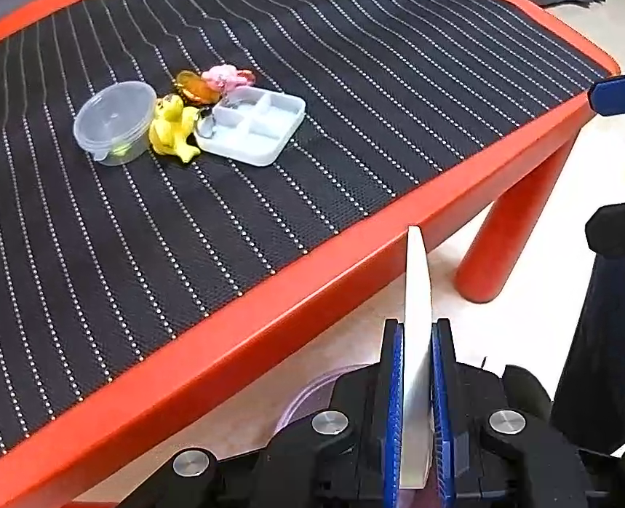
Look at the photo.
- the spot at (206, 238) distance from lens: 23.6 cm
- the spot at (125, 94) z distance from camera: 26.8 cm
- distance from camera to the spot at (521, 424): 7.2 cm
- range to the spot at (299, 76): 30.9 cm
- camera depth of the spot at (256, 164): 25.7 cm
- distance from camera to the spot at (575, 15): 128.5 cm
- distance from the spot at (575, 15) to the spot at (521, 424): 177.8 cm
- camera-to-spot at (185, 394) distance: 20.0 cm
